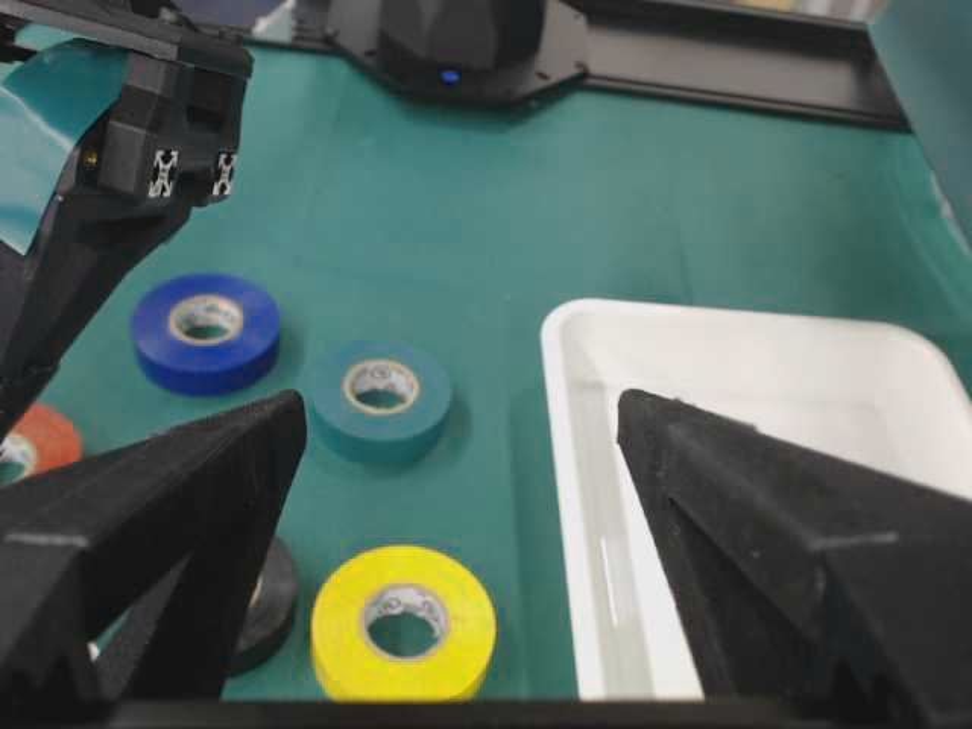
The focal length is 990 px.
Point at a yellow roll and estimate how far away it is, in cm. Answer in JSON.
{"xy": [389, 580], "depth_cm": 41.0}
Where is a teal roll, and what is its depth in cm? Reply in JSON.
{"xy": [383, 394], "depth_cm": 50.5}
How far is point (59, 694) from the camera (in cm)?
8.3
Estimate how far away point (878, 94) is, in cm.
83.6
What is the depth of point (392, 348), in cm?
50.8
